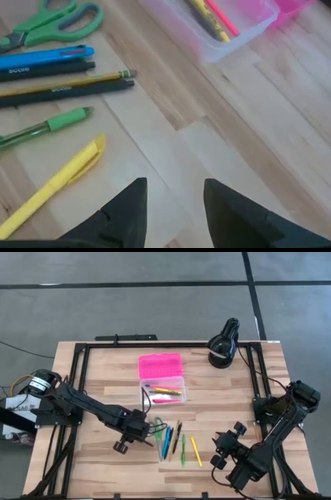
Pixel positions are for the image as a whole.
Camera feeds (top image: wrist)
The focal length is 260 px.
side-to-side offset of the green pen located at (9, 141) from fingertips Left: 13.1 centimeters.
Measured only along the gripper's pointing direction, how far away from the fingertips is the green pen located at (9, 141)? 10.7 centimeters.
What distance lies between the blue pen located at (17, 61) and the tips of the gripper? 22.0 centimeters.
